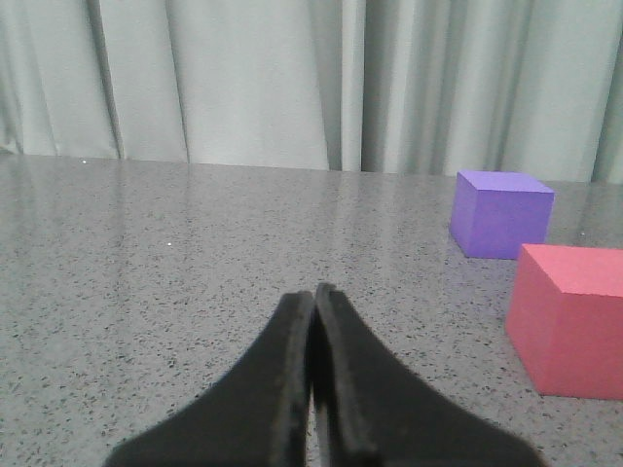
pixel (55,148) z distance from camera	67.3 cm.
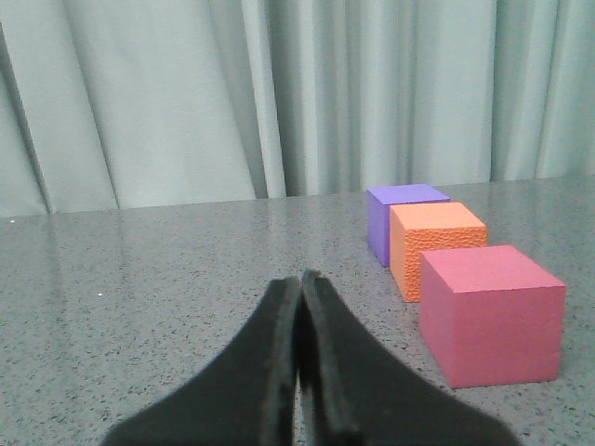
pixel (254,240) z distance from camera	49.9 cm.
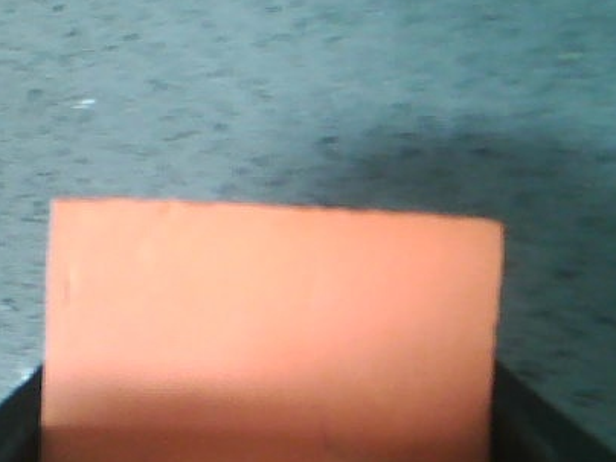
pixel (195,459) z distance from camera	8.7 cm.
